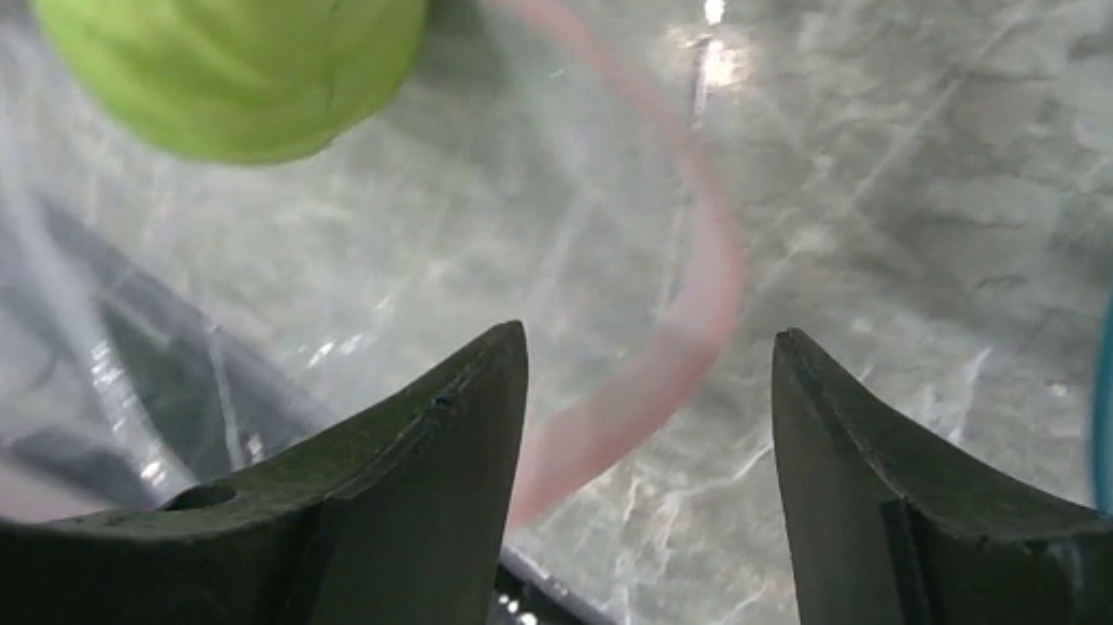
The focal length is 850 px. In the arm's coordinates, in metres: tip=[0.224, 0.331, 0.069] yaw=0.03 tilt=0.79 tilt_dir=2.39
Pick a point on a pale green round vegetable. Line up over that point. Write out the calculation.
Pale green round vegetable: pixel (238, 16)
Going straight down, the gripper lands at: (798, 254)
Gap right in the image ≈ -0.091 m
Gap up in the image ≈ 0.054 m
Image right, in the arm's axes = (cos(yaw), sin(yaw)) = (cos(0.03), sin(0.03)) = (1.000, 0.030)
Image up, in the arm's axes = (-sin(yaw), cos(yaw)) = (-0.030, 1.000)
Move = gap right × image right + gap up × image up = -0.091 × (1.000, 0.030) + 0.054 × (-0.030, 1.000) = (-0.093, 0.051) m
New position = tip + move = (0.224, 0.331) + (-0.093, 0.051) = (0.131, 0.382) m
Length of the move = √((-0.093)² + 0.051²) = 0.106 m
Already lined up (within 0.02 m)? 0.106 ≥ 0.02, so no
